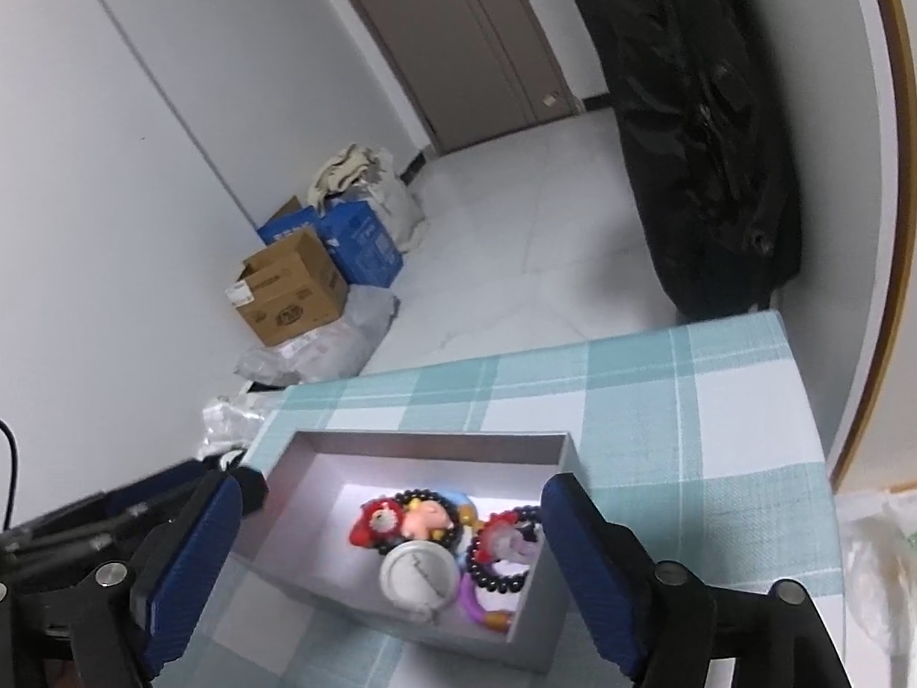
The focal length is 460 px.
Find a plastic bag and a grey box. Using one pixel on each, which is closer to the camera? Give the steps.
Plastic bag: at (338, 348), depth ≈ 117.5 cm
Grey box: at (297, 544), depth ≈ 28.5 cm
Compare the depths: 28.5 < 117.5
Closer to the camera: grey box
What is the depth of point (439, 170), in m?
2.250
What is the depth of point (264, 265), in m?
1.243
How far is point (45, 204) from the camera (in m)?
0.839
